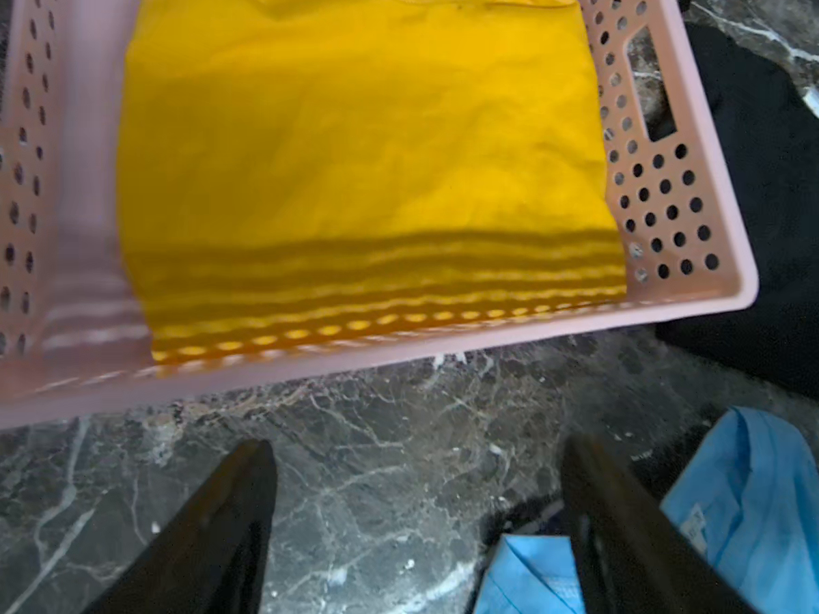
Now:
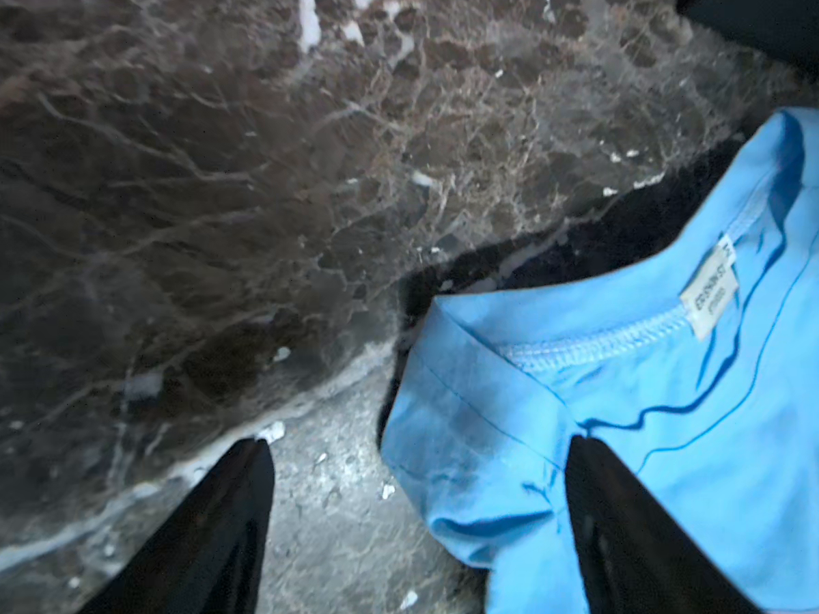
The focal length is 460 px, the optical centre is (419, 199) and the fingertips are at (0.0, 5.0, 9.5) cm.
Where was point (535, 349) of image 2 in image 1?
[565, 582]
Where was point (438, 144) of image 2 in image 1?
[505, 426]
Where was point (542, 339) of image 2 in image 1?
[569, 575]
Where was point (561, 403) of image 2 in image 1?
out of view
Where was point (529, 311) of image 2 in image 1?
[560, 552]
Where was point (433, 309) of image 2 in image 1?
[500, 543]
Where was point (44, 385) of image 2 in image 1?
[289, 570]
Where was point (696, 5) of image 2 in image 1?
[670, 331]
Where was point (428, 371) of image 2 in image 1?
[497, 589]
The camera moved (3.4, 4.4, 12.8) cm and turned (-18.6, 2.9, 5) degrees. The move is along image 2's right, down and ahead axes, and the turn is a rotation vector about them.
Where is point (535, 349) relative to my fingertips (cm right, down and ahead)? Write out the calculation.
Match in image 1: (565, 582)
Lens distortion: small, but non-square pixels can throw off triangulation
Depth ≈ 13.6 cm
Right of the camera ≈ 3.4 cm
Down from the camera ≈ 4.2 cm
From the fingertips = (right, down, depth) - fingertips = (3.4, 4.2, 13.6) - (0.0, 5.0, 9.5) = (3.4, -0.8, 4.1) cm
Between the fingers? no
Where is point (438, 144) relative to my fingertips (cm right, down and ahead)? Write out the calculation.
Match in image 1: (505, 426)
Lens distortion: small, but non-square pixels can throw off triangulation
Depth ≈ 15.4 cm
Right of the camera = (x - centre x) * depth / focal length = (438 - 419) * 15.4 / 460 = 0.6 cm
Down from the camera = (y - centre y) * depth / focal length = (144 - 199) * 15.4 / 460 = -1.8 cm
From the fingertips = (right, down, depth) - fingertips = (0.6, -1.8, 15.4) - (0.0, 5.0, 9.5) = (0.6, -6.8, 5.9) cm
Between the fingers? no
